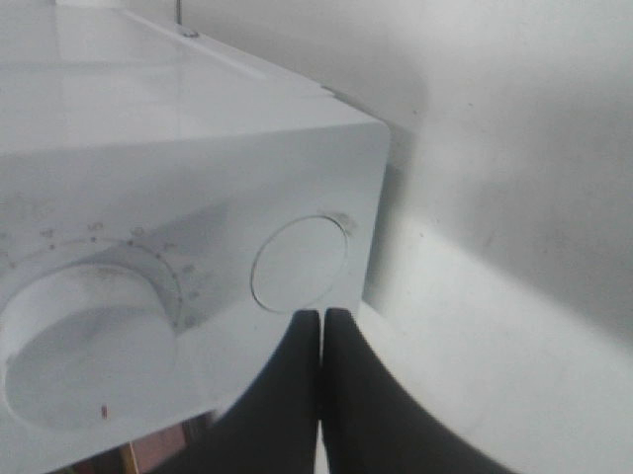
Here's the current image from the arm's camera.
How wide does the hand have to open to take the round button? No need to be exact. Best guess: 35 mm.
camera to the round button distance pls
No need to be exact. Somewhere near 155 mm.
